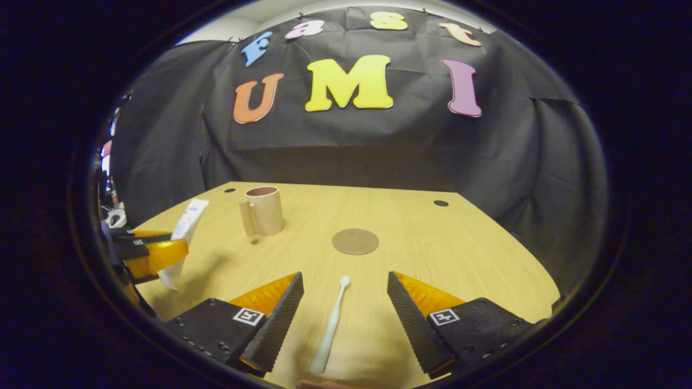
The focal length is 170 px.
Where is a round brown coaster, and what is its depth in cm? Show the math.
Pixel: (354, 241)
Endpoints: (332, 241), (378, 241)
Span in pixels = 378 − 332 = 46 px
Real span ≈ 8.8 cm
Depth = focal length × real span / span in pixels = 170 × 8.8 / 46 = 32.5 cm
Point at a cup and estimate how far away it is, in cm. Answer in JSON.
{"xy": [260, 206], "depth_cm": 29.9}
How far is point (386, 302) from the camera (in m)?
0.18
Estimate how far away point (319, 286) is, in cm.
21.0
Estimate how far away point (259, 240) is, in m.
0.31
